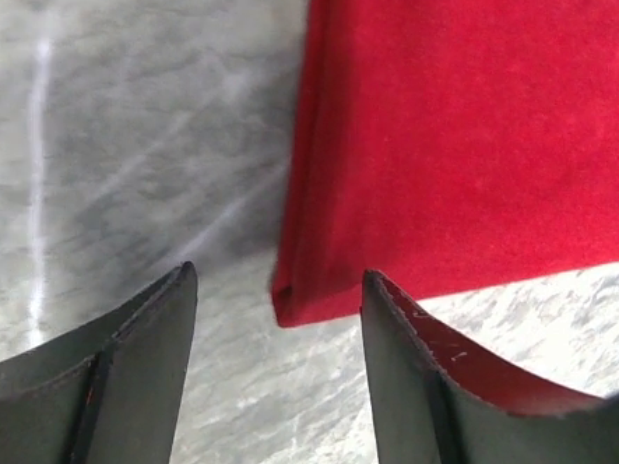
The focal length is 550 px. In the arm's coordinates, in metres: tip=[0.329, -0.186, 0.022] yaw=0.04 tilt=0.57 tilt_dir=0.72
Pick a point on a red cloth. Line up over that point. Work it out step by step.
Red cloth: pixel (521, 105)
Where the gripper would land: (259, 255)
Gap right in the image ≈ 0.078 m
Gap up in the image ≈ 0.038 m
Image right, in the arm's axes = (cos(yaw), sin(yaw)) = (cos(0.04), sin(0.04)) = (0.999, 0.040)
Image up, in the arm's axes = (-sin(yaw), cos(yaw)) = (-0.040, 0.999)
Move = gap right · image right + gap up · image up = 0.078 · (0.999, 0.040) + 0.038 · (-0.040, 0.999) = (0.076, 0.041) m
New position = tip + move = (0.329, -0.186) + (0.076, 0.041) = (0.405, -0.145) m
Length of the move = √(0.076² + 0.041²) = 0.086 m
Lined up before moving (within 0.02 m)? 0.086 ≥ 0.02, so no
